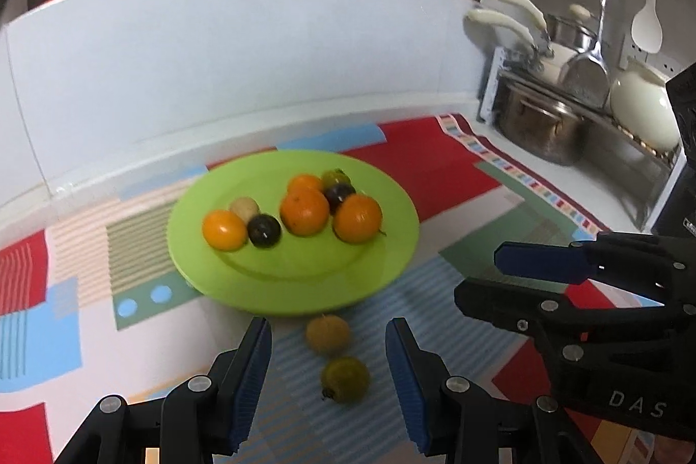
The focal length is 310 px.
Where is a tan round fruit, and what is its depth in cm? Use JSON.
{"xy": [327, 333], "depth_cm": 18.1}
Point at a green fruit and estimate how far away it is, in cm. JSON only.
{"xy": [344, 379], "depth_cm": 15.8}
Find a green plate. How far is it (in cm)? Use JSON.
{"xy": [319, 273], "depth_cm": 23.5}
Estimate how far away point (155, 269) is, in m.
0.235
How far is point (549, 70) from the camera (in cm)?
38.1
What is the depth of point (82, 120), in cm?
22.4
